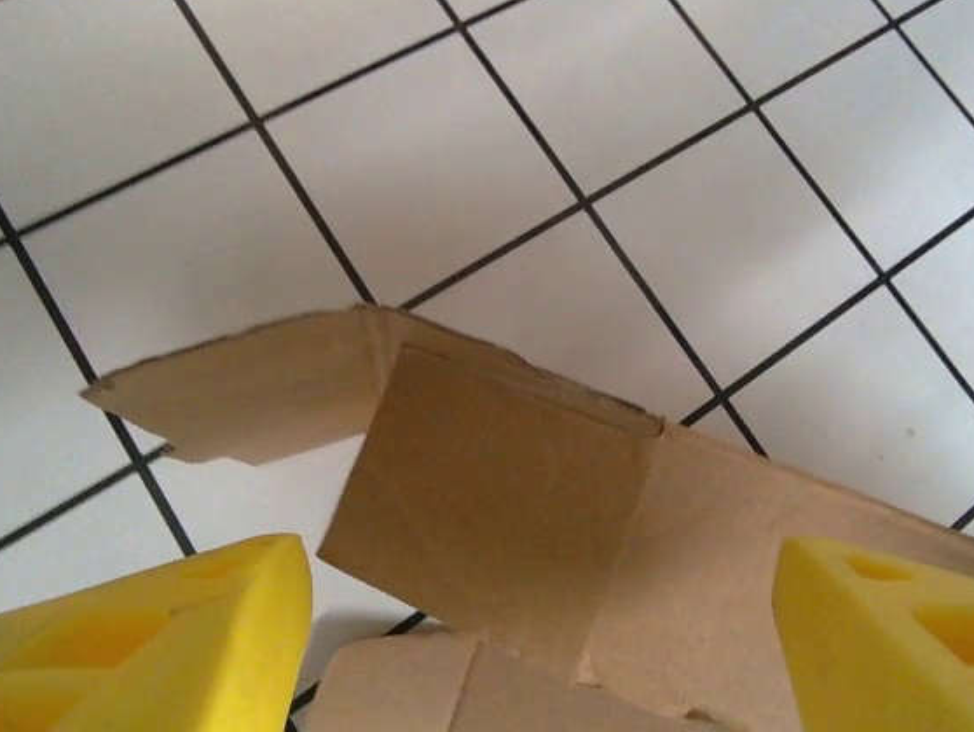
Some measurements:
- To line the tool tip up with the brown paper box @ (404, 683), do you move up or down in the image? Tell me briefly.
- Looks like down.
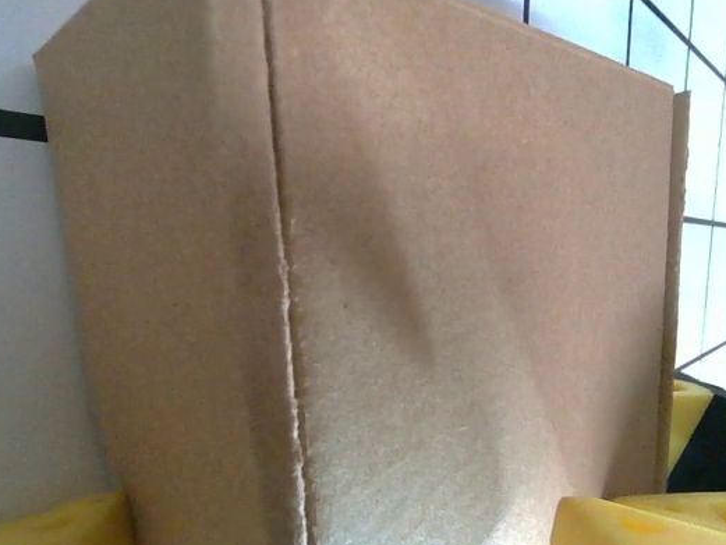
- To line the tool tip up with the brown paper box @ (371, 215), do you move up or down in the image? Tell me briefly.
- Looks like up.
